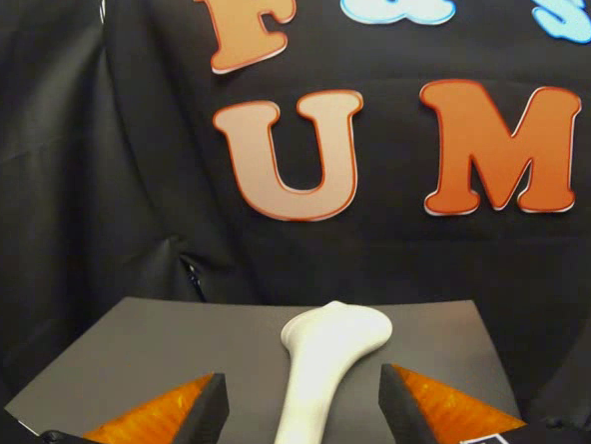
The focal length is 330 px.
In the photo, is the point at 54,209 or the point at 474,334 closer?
the point at 474,334

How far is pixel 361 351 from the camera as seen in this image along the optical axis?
0.910ft

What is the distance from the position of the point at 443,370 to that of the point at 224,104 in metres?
0.70

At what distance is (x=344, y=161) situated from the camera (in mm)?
680

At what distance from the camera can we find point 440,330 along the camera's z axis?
1.036 ft

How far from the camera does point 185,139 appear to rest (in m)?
0.75

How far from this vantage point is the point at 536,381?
0.74 meters

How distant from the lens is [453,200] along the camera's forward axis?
65.0 centimetres

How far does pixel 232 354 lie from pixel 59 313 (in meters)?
0.51

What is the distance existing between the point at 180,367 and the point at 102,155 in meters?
0.63

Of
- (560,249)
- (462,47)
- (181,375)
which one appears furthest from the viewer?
(560,249)

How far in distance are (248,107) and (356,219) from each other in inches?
14.79

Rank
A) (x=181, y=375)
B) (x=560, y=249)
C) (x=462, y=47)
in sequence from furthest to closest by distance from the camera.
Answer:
(x=560, y=249) > (x=462, y=47) > (x=181, y=375)

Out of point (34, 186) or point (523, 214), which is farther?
point (523, 214)

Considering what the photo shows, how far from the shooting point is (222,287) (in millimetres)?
895

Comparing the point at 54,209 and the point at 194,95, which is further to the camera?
the point at 194,95

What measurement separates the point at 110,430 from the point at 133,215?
2.524 ft

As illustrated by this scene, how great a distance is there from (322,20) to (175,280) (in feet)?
2.69

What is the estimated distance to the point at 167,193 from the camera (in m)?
0.80

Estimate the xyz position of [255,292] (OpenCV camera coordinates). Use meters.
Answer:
(-0.115, 0.228, 0.903)

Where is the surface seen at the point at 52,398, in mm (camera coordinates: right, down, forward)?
(-276, 219, 235)

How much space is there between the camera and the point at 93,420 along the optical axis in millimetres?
215

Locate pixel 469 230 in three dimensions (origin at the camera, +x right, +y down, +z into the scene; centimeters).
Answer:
(39.2, 1.6, 66.3)
